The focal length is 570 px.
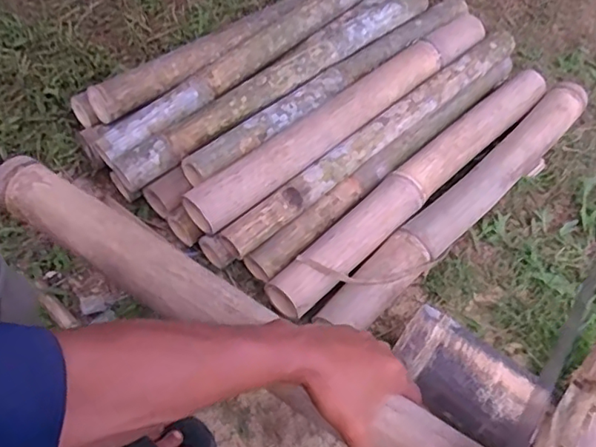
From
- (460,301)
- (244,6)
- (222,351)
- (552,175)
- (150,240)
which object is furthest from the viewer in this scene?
(244,6)

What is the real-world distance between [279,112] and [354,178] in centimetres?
14.9

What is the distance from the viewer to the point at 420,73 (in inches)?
35.55

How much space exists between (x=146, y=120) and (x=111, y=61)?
0.222 m

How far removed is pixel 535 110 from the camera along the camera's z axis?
94.4 cm

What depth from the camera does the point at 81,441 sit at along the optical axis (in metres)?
0.330

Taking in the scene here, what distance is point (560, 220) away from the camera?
89.7cm

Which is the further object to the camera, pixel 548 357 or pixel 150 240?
pixel 548 357

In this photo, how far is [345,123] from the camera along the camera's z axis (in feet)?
2.736

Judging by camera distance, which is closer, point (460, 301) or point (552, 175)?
point (460, 301)

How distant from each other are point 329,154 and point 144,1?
21.32 inches

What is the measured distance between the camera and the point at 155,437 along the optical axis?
658 mm

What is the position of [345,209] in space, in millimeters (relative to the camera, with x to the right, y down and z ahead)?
(69, -20, 835)

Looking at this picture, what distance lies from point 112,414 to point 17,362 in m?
0.065

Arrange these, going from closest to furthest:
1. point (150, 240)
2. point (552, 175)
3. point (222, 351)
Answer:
1. point (222, 351)
2. point (150, 240)
3. point (552, 175)

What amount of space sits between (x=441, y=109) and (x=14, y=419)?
780mm

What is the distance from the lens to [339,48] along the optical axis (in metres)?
0.923

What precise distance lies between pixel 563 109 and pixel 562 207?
16.1cm

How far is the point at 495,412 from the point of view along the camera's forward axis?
623 millimetres

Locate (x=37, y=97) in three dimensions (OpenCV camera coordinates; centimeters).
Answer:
(-42.6, -20.7, 93.1)

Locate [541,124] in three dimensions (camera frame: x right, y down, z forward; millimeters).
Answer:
(387, -157, 904)

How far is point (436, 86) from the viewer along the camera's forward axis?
0.896 m
